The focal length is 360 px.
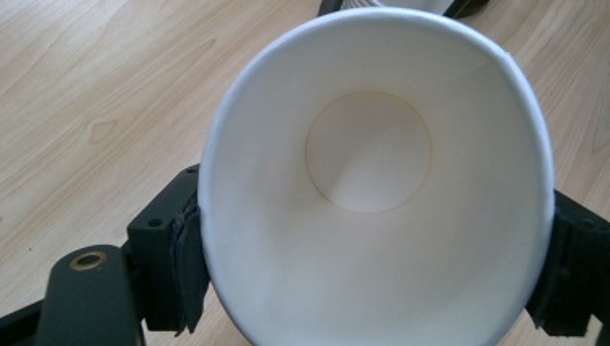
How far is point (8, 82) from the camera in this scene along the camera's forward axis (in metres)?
0.233

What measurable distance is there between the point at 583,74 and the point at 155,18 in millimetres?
366

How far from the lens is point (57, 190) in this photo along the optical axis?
0.707 feet

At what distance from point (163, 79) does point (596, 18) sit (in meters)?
0.404

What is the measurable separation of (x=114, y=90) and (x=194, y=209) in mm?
205

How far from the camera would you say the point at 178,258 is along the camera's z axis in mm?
68

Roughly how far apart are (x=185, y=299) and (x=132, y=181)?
17.5cm

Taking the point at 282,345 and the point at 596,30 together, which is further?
the point at 596,30

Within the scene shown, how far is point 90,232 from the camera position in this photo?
21.0cm

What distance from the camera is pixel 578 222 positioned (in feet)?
0.222

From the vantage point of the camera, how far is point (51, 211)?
0.692ft

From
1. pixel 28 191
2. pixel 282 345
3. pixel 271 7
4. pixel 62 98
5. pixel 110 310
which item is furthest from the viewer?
pixel 271 7

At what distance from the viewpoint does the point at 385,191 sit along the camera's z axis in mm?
133

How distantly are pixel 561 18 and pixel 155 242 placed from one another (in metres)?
0.415

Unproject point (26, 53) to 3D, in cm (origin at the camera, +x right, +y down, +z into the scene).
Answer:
(-18.7, -8.1, 24.2)

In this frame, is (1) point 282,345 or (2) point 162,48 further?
(2) point 162,48

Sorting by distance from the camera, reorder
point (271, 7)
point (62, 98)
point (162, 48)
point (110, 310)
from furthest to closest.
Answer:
point (271, 7) → point (162, 48) → point (62, 98) → point (110, 310)

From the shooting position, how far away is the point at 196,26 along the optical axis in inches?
10.57

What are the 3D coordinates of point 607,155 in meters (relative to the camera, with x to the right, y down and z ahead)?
(0.252, -0.014, 0.286)

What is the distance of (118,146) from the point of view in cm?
23.0

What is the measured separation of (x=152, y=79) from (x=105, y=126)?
0.149 feet

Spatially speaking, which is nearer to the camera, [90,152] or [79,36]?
[90,152]

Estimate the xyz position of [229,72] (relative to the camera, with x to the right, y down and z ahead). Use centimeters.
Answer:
(-5.5, -7.3, 25.9)
